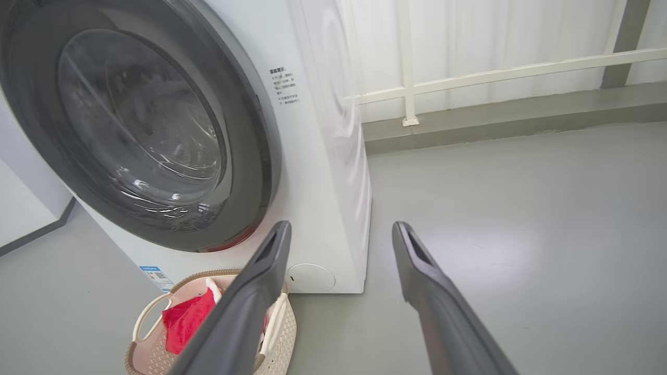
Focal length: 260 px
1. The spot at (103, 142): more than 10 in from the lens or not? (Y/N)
Y.
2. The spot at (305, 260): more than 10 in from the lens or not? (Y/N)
Y.
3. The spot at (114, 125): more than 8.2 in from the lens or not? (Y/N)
Y.
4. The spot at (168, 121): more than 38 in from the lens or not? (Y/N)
N.
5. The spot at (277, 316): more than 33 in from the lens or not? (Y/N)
N.
